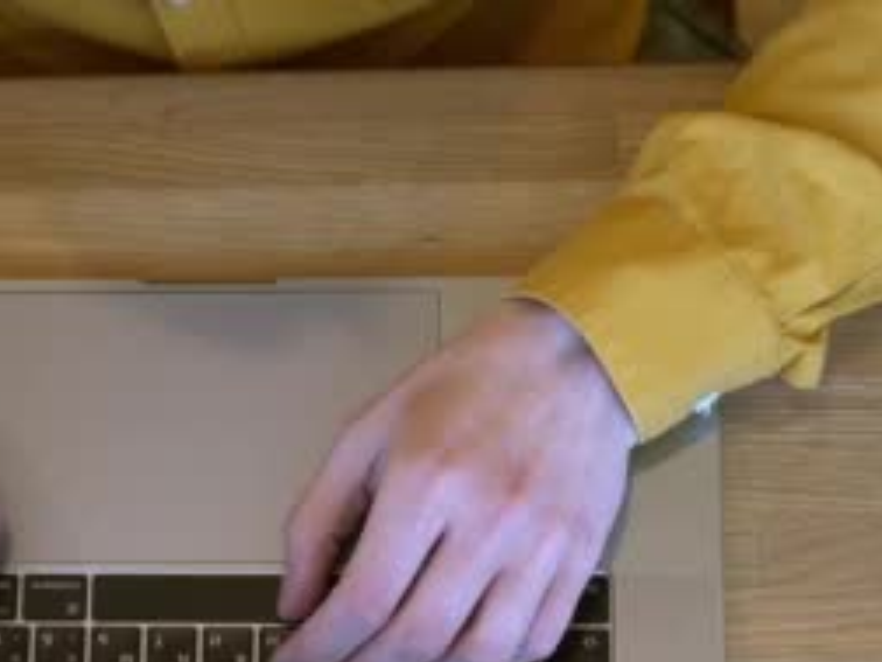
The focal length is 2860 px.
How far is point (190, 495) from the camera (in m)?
0.950
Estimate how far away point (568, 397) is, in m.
0.922
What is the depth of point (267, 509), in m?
0.948
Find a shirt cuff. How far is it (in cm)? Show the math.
Position in the image: (659, 309)
Edge pixels: (572, 236), (747, 383)
Size in the image = sqrt((747 - 572)^2 + (383 - 236)^2) = 229 px
True size ≈ 7.4 cm
Distance from the camera = focal length * true size / size in the image = 2860 * 7.4 / 229 = 92.4 cm
